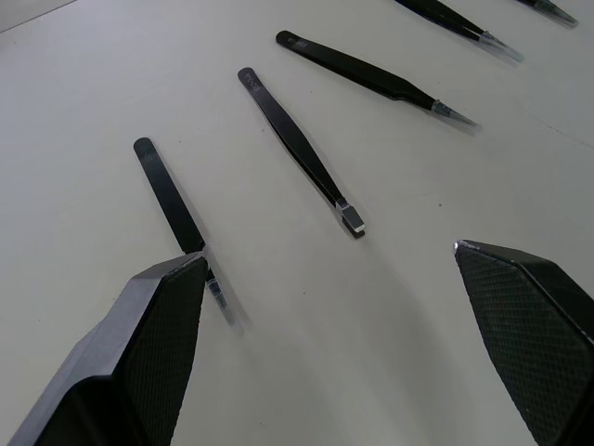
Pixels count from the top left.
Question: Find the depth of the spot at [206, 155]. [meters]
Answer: Estimated at 0.182 m.

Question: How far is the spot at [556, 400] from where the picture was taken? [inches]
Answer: Somewhere near 2.5 in.

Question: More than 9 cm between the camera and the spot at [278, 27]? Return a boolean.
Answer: true

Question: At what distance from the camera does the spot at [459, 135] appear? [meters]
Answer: Around 0.178 m.

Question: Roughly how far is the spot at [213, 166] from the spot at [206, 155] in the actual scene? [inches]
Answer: Just about 0.3 in.

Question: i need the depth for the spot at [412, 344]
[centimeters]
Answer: That's 13.4 cm.

